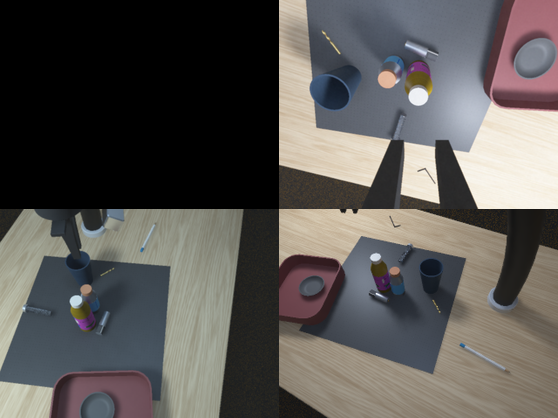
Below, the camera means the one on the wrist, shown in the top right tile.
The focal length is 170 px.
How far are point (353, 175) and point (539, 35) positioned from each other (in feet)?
2.02

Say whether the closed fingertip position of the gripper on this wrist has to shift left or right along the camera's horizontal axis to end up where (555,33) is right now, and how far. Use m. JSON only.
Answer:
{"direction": "right", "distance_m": 0.279}

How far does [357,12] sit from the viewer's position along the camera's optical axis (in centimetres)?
34.3

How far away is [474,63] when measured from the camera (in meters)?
0.39

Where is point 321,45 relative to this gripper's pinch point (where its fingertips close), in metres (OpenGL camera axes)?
(-0.207, 0.149, -0.273)

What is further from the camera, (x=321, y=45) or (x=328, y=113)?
(x=328, y=113)

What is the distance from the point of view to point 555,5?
0.33 m

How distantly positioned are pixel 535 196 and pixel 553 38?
0.52 m

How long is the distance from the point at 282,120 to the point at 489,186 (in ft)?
2.12

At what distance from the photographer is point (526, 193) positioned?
58.9 cm

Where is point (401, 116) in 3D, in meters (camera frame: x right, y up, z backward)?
(-0.041, -0.029, -0.430)

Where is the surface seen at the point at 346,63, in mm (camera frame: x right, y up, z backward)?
(-161, 91, -390)

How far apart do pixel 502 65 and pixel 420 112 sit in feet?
0.71

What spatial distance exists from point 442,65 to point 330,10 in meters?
0.25

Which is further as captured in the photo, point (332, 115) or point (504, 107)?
point (332, 115)

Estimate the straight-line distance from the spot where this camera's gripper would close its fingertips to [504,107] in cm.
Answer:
34.3

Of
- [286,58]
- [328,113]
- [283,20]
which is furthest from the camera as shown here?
[328,113]

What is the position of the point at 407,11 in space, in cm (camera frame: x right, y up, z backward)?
(-2.1, 18.2, -34.2)

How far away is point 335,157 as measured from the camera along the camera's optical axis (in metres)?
0.52

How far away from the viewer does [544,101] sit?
42.4cm

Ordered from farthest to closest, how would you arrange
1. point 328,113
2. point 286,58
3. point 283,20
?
1. point 328,113
2. point 286,58
3. point 283,20

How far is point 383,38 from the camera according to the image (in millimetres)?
364

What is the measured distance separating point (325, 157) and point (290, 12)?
381 millimetres

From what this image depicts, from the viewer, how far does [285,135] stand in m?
0.48

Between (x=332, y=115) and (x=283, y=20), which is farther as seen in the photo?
(x=332, y=115)

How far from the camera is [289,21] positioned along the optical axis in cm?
35.3
